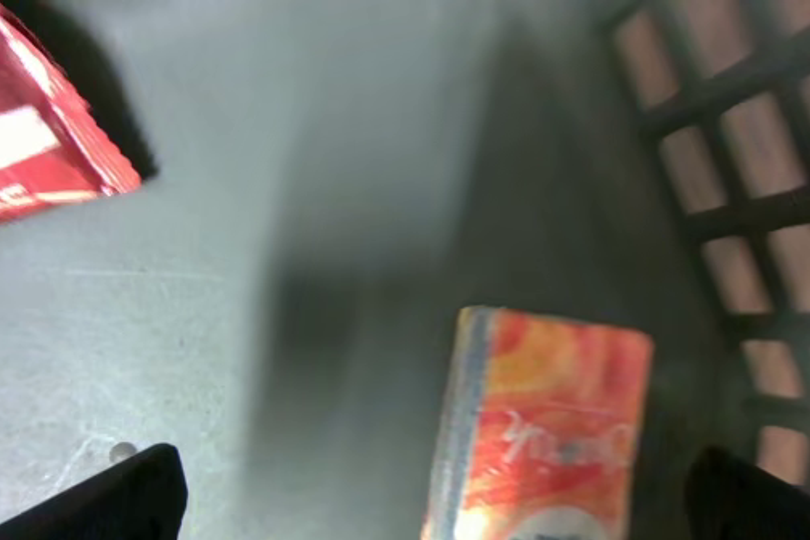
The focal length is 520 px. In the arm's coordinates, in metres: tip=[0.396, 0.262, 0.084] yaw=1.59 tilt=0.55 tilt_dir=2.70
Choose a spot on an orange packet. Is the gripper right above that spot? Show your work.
Orange packet: pixel (529, 508)
Where the gripper would land: (377, 408)
Gap right in the picture: about 0.035 m
Gap up in the picture: about -0.022 m
Picture right, in the arm's axes = (cos(yaw), sin(yaw)) = (cos(1.59), sin(1.59)) = (-0.019, 1.000)
Picture up, in the arm's axes = (-sin(yaw), cos(yaw)) = (-1.000, -0.019)
Move = gap right * picture right + gap up * picture up = 0.035 * (-0.019, 1.000) + (-0.022) * (-1.000, -0.019) = (0.021, 0.035) m
Target = tip + move = (0.396, 0.262) + (0.021, 0.035) = (0.417, 0.297) m
Length of the move = sqrt(0.021^2 + 0.035^2) = 0.041 m
Lined up (within 0.02 m)? 0.041 >= 0.02, so no
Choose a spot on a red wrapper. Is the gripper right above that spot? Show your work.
Red wrapper: pixel (18, 155)
Where the gripper would land: (377, 408)
Gap right in the picture: about -0.089 m
Gap up in the picture: about 0.066 m
Picture right, in the arm's axes = (cos(yaw), sin(yaw)) = (cos(1.59), sin(1.59)) = (-0.019, 1.000)
Picture up, in the arm's axes = (-sin(yaw), cos(yaw)) = (-1.000, -0.019)
Move = gap right * picture right + gap up * picture up = -0.089 * (-0.019, 1.000) + 0.066 * (-1.000, -0.019) = (-0.064, -0.090) m
Target = tip + move = (0.396, 0.262) + (-0.064, -0.090) = (0.332, 0.172) m
Length of the move = sqrt((-0.064)^2 + (-0.090)^2) = 0.110 m
Lined up (within 0.02 m)? 0.110 >= 0.02, so no
